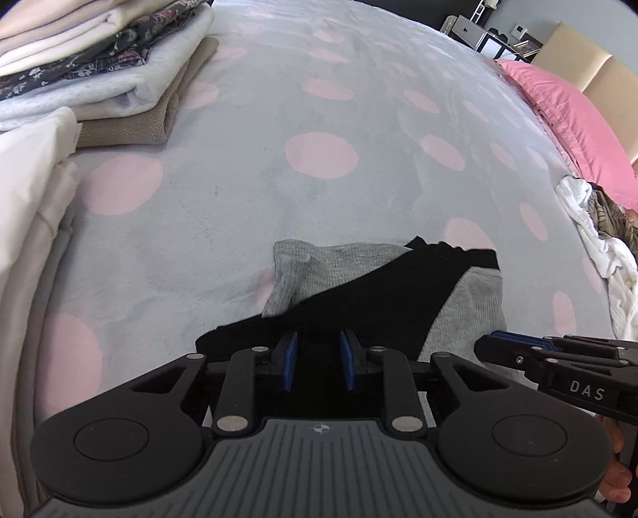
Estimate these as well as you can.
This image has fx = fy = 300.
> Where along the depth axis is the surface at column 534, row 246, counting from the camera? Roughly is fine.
I'd say 33 centimetres.
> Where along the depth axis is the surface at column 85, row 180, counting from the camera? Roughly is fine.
I'd say 19 centimetres.
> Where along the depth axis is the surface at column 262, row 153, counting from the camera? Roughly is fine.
I'd say 26 centimetres.
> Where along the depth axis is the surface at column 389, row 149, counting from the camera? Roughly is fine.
I'd say 32 centimetres.
